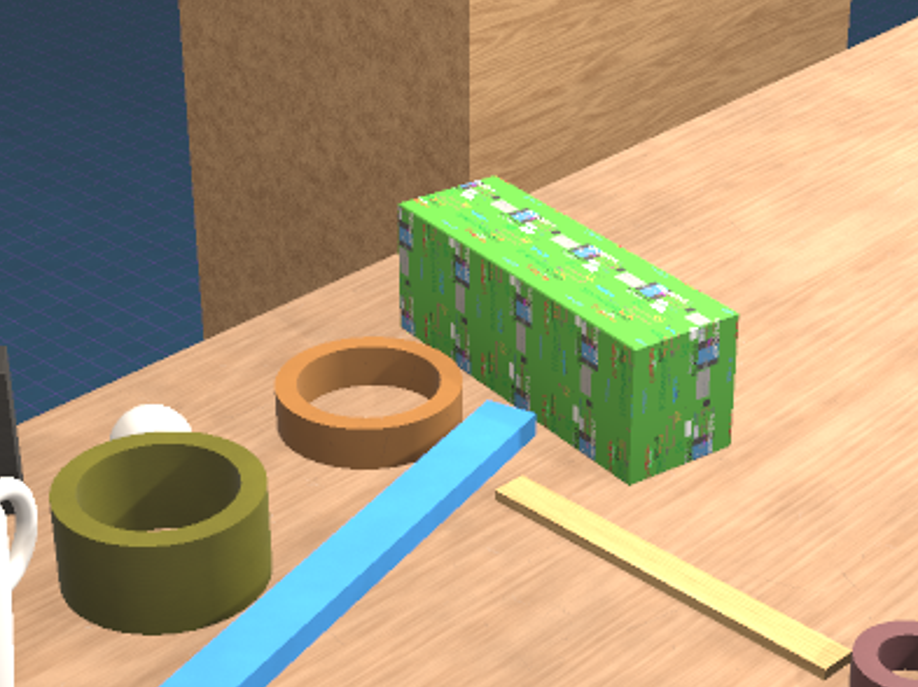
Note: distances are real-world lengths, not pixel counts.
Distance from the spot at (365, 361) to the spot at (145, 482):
0.174 m
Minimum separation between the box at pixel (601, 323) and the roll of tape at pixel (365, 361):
0.021 m
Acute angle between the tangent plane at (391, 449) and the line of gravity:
0°
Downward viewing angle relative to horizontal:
28°
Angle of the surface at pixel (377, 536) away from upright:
89°
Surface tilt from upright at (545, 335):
0°
